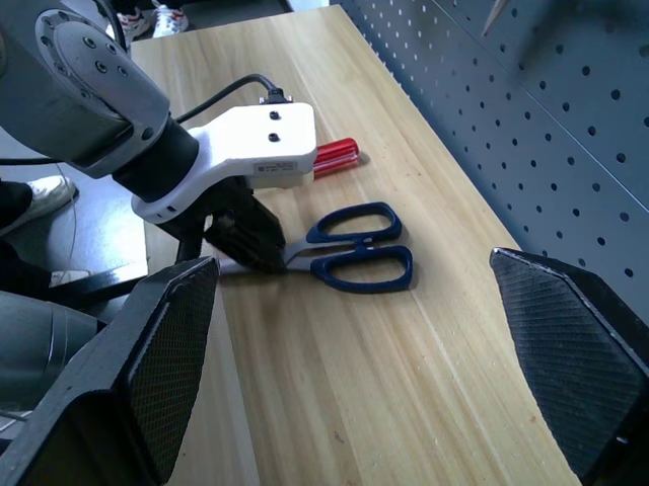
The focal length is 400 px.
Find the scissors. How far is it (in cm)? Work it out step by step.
Pixel: (361, 242)
Edge pixels: (284, 253), (403, 246)
Span in the image = sqrt((403 - 284)**2 + (253 - 246)**2) = 119 px
True span ~ 9.2 cm
Depth = focal length * true span / span in the image = 400 * 9.2 / 119 = 30.9 cm
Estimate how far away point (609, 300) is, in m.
0.070
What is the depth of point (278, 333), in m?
0.275
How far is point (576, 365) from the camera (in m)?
0.071
